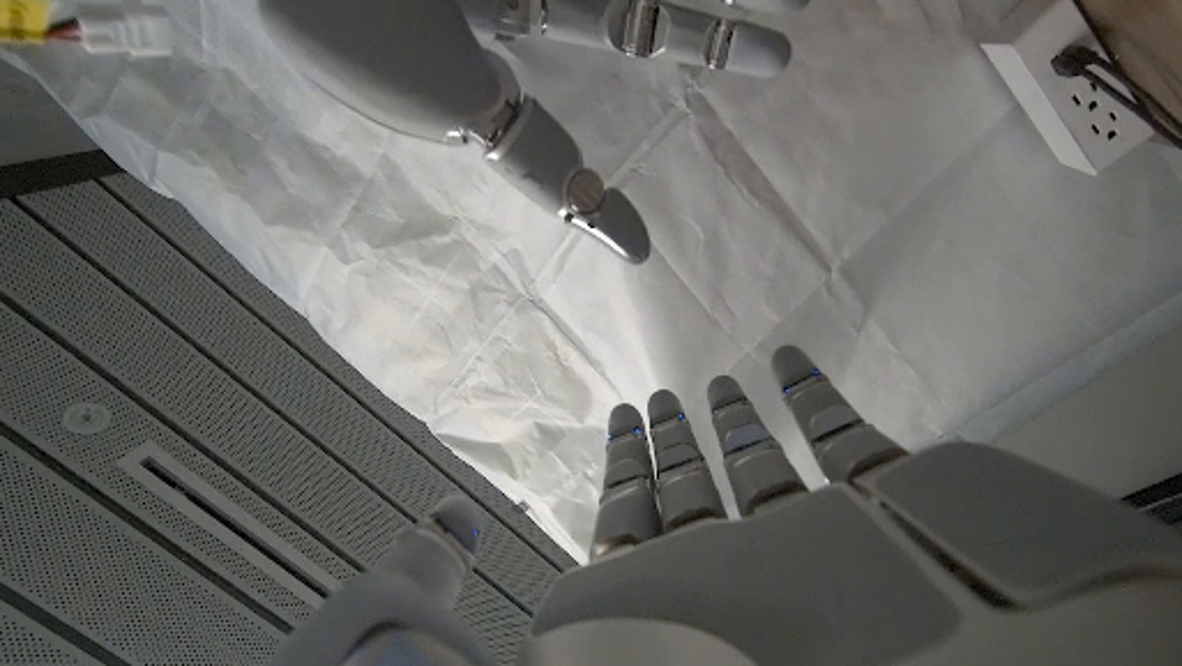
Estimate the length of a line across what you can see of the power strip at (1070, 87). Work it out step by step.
Actual size ≈ 14.4 cm
Edge pixels: (1019, 10), (1117, 158)
Apparent size = sqrt((1117 - 1019)^2 + (158 - 10)^2) = 178 px
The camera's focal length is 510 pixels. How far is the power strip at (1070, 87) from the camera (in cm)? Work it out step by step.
Distance = focal length * actual size / apparent size = 510 * 14.4 / 178 = 41.3 cm
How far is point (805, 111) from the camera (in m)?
0.51
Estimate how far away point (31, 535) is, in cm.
94.6
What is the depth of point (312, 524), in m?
1.29
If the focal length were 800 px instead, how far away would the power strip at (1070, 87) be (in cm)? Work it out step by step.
Distance = focal length * actual size / apparent size = 800 * 14.4 / 178 = 64.7 cm
